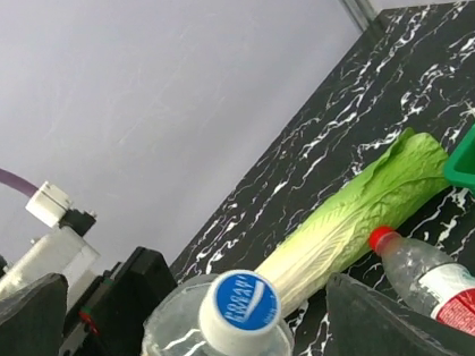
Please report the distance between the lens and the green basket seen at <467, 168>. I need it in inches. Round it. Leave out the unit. 18
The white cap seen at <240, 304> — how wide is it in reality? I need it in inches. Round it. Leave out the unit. 1
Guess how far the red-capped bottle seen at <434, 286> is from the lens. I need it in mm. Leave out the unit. 401
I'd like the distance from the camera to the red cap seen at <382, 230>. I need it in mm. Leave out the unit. 497
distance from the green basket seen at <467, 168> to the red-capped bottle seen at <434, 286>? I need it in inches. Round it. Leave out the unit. 6
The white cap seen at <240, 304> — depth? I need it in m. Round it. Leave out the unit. 0.17
